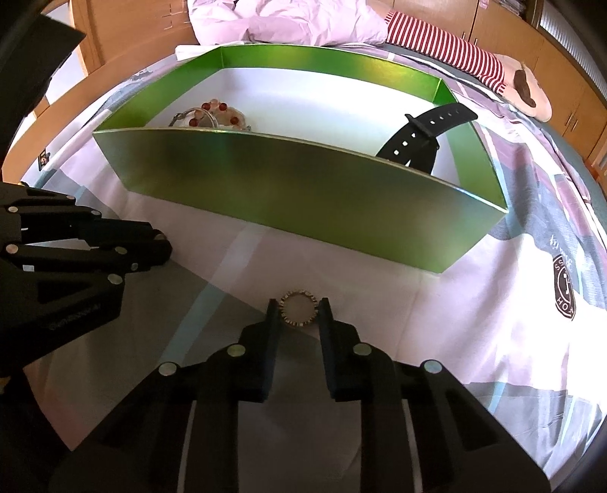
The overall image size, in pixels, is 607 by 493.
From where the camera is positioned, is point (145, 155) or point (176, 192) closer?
point (145, 155)

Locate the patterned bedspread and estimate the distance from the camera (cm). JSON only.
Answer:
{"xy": [493, 303], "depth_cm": 12.1}

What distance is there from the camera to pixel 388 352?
0.378 feet

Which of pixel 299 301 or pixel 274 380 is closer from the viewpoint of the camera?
pixel 274 380

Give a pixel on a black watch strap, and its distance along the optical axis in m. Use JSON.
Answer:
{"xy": [421, 137], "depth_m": 0.096}

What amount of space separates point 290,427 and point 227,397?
0.222 feet

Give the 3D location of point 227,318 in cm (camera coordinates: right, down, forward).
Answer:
(-4.1, 4.1, 12.4)

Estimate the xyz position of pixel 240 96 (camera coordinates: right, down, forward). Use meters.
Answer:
(-0.078, -0.197, 0.254)

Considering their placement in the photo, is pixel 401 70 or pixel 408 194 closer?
pixel 408 194

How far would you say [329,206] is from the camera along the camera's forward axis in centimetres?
11.8

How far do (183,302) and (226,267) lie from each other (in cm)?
3.5

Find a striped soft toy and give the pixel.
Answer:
(455, 52)

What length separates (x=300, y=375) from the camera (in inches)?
4.31

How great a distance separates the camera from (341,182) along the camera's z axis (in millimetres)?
101

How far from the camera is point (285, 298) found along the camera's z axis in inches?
5.12

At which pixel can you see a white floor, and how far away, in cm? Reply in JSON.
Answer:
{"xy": [310, 115], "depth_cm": 22.6}

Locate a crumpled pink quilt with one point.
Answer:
(285,22)

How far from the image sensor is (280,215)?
13.8cm

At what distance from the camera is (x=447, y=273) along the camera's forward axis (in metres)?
0.138

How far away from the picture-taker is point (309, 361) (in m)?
0.113

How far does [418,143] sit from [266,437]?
0.554ft

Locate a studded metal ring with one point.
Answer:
(298, 308)

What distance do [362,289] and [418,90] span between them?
0.230 metres
